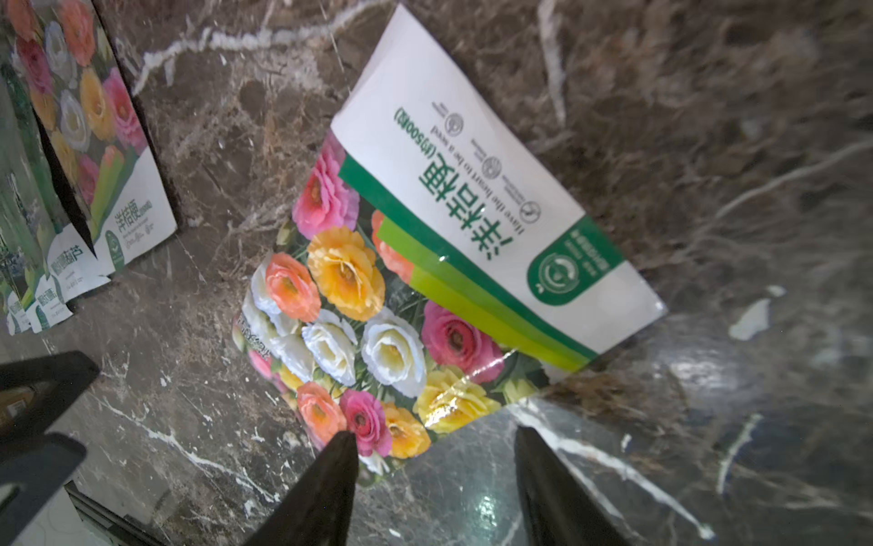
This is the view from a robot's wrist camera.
Lining up the fingers on the glossy multicoloured flower-print seed packet at x=441, y=283 means moving them 0.1 in right and 1.3 in up.
To line the gripper up with the flower packet at x=101, y=129 in its own frame, it must move 3.0 in up.
Seen from the wrist camera, the flower packet at x=101, y=129 is offset from the fingertips by 8.1 in left.
